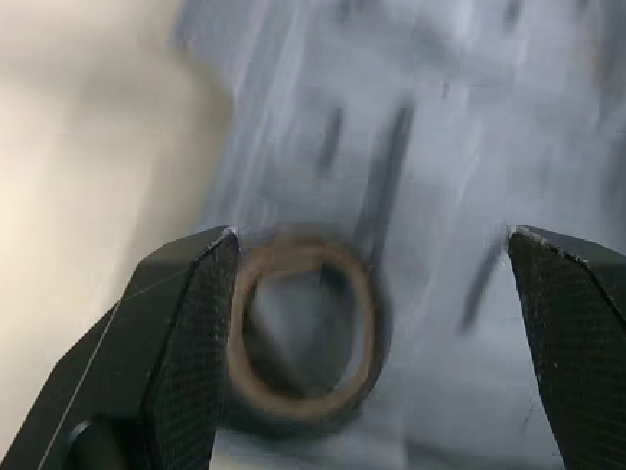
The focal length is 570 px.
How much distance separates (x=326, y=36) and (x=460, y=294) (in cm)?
8.1

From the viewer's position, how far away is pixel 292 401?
12.9 centimetres

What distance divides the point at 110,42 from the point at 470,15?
0.105m

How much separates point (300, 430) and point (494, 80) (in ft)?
0.362

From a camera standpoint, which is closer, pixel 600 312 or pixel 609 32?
pixel 600 312

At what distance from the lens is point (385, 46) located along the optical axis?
15.7cm

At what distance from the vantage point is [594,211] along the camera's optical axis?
15.9cm

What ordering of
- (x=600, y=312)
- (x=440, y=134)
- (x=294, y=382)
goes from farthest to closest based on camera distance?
(x=440, y=134), (x=294, y=382), (x=600, y=312)

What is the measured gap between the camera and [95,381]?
0.063 m

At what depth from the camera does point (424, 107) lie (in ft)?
0.506

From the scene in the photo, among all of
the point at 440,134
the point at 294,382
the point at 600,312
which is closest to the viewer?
the point at 600,312

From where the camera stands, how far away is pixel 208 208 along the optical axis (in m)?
0.132

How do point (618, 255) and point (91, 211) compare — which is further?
point (91, 211)

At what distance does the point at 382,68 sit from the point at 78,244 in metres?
0.095

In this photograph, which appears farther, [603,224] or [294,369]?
[603,224]

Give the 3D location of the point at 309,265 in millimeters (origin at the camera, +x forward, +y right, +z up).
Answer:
(138, -1, -7)

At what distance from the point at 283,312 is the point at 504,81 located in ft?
0.308

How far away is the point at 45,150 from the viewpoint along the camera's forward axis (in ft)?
0.485

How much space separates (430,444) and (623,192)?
91 millimetres

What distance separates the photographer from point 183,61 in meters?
0.159

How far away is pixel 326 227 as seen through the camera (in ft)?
0.470

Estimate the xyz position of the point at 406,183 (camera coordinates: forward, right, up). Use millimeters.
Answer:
(145, 24, 13)

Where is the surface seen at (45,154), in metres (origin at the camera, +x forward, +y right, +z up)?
(0.148, -0.071, 0.021)
